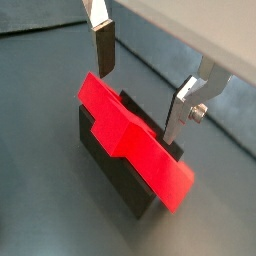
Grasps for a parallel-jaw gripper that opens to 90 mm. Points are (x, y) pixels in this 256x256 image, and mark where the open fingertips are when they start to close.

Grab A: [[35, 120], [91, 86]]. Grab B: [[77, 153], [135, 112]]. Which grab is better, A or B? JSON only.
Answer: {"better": "B", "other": "slips"}

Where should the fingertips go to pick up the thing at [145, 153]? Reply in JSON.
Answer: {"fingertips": [[80, 160], [135, 107]]}

